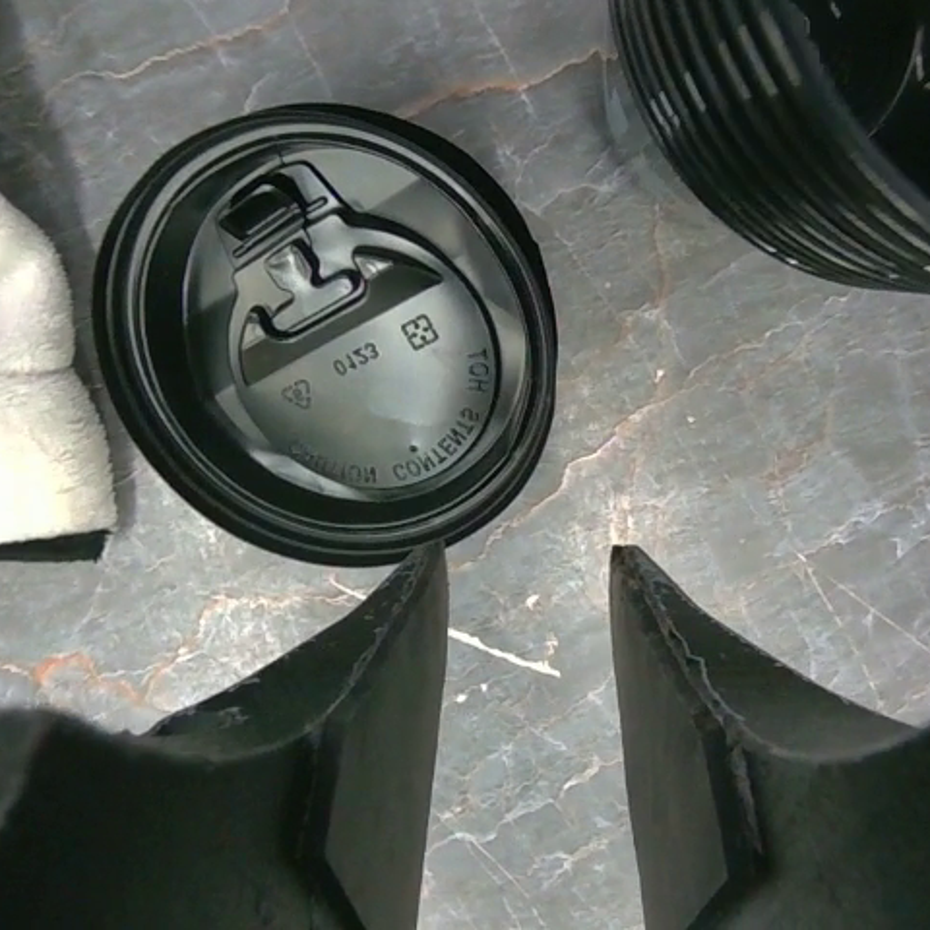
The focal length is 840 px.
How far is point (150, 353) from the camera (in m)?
0.171
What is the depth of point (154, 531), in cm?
21.5
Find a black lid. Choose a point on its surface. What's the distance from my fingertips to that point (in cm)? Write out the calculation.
Where the fingertips would meet: at (527, 562), depth ≈ 15.0 cm
Black lid: at (326, 328), depth ≈ 17.5 cm
Ahead = object depth - fingertip depth = 17.5 - 15.0 = 2.5 cm
Right of the fingertips ≈ -4.2 cm
Down from the fingertips ≈ -4.6 cm
Distance = √(ahead² + right² + down²) = √(2.5² + (-4.2)² + (-4.6)²) = 6.7 cm
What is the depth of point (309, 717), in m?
0.075
